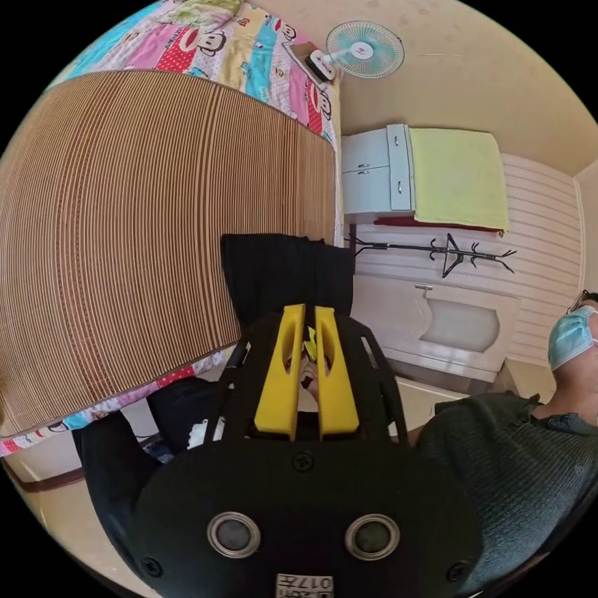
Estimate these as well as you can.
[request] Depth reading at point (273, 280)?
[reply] approximately 50.4 centimetres
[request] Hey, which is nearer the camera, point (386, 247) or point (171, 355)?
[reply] point (171, 355)
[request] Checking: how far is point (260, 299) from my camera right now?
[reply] approximately 48.4 centimetres
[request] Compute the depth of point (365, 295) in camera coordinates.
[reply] approximately 195.3 centimetres
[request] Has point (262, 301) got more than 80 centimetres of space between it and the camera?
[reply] no
